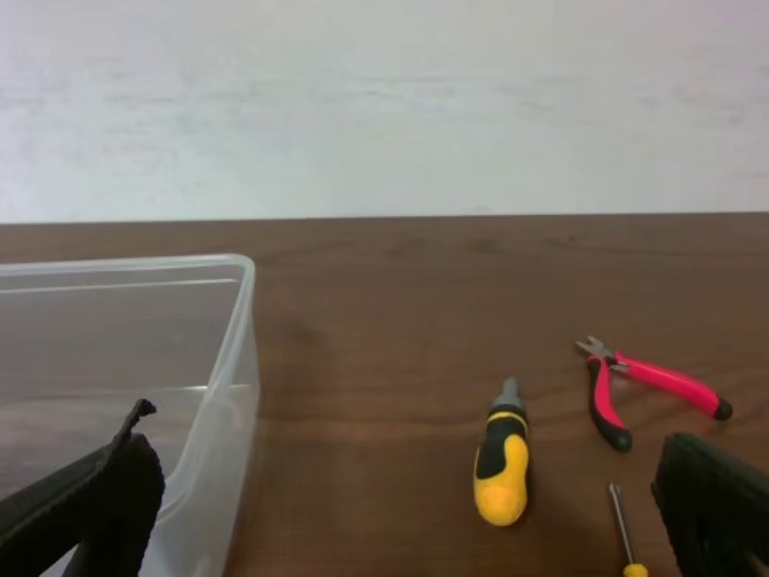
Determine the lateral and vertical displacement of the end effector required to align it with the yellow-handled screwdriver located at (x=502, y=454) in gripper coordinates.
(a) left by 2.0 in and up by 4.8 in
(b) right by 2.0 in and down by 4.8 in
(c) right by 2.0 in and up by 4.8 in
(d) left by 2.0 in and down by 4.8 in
(b) right by 2.0 in and down by 4.8 in
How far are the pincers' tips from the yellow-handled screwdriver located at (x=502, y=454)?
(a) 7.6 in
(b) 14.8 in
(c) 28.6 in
(a) 7.6 in
